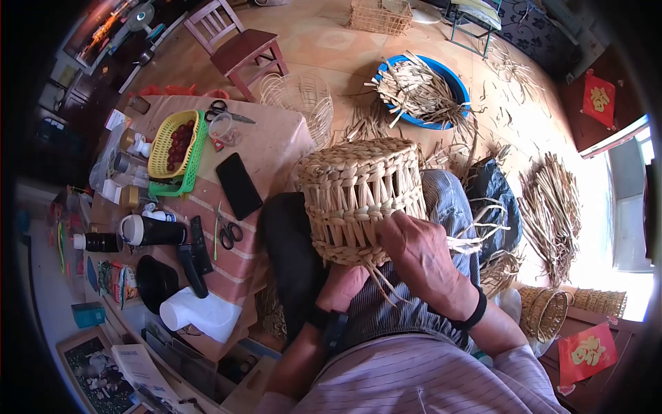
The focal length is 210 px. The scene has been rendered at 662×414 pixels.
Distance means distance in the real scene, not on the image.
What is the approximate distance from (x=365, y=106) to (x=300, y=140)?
57.5 cm

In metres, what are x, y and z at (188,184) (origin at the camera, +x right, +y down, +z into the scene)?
(-0.380, -0.071, 0.448)

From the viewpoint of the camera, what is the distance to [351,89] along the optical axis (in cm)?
93.6

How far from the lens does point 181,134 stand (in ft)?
1.60

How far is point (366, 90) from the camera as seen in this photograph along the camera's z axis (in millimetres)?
929

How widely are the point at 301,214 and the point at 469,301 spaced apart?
0.33 meters

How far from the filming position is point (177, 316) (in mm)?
319

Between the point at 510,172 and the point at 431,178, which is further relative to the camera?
the point at 510,172

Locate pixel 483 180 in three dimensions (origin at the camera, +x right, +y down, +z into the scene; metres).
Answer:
(0.635, -0.134, 0.740)

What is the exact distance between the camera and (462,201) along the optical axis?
0.40 metres

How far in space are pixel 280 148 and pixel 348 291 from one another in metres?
0.35

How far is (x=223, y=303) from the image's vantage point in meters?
0.43

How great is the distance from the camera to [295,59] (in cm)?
105.1

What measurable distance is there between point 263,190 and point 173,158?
1.103 ft

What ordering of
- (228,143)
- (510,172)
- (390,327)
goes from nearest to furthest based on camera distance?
1. (390,327)
2. (228,143)
3. (510,172)

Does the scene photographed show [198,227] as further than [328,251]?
Yes

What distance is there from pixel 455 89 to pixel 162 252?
138.3 cm

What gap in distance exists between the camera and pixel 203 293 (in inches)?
16.61

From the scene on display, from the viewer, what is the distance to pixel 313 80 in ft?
2.33

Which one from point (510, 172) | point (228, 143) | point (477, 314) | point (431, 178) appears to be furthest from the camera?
point (510, 172)

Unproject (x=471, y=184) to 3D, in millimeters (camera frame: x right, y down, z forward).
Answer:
(610, -126, 807)

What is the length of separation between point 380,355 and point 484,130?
1.14 metres

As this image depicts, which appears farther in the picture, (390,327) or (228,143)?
(228,143)
